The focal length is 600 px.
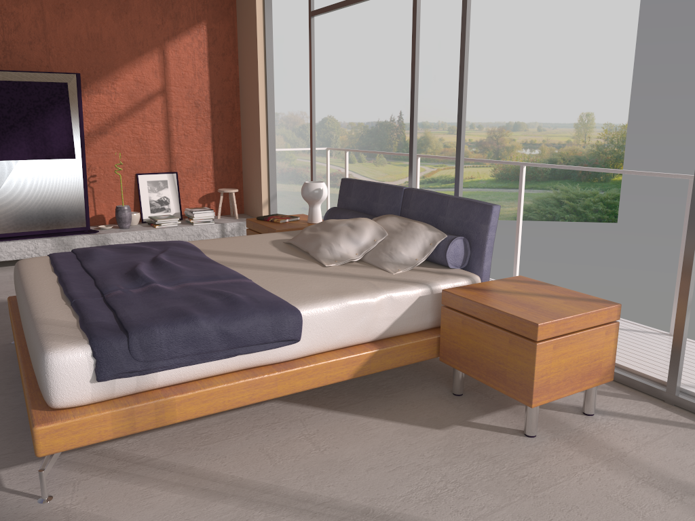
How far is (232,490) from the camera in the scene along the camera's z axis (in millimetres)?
2335

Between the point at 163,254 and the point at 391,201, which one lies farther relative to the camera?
the point at 391,201

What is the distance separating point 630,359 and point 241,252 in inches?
95.1

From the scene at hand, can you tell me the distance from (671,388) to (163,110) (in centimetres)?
575

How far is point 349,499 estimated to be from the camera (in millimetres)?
2278

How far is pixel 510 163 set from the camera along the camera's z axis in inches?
189

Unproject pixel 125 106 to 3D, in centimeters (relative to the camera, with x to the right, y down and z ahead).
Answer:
(-242, -167, 655)

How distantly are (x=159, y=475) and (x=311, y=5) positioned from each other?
4715mm

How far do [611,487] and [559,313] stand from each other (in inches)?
28.9

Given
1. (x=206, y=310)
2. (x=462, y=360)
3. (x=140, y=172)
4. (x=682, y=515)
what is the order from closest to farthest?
1. (x=682, y=515)
2. (x=206, y=310)
3. (x=462, y=360)
4. (x=140, y=172)

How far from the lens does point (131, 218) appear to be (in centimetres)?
645

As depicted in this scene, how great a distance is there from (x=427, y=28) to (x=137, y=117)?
700 inches

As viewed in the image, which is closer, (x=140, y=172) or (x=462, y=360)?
(x=462, y=360)

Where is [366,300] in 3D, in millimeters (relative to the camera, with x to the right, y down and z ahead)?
(91, 197, 2935)

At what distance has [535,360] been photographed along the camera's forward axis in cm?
257

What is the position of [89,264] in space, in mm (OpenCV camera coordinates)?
(-1472, 25, 3430)

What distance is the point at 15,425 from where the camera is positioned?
2826 mm

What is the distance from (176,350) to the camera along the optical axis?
8.02 ft

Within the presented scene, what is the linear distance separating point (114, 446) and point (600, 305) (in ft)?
7.49

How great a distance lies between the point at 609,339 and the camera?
2815 mm

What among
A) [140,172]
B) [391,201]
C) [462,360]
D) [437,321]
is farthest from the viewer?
[140,172]

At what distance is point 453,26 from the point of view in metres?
22.0

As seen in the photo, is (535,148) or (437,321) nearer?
(437,321)
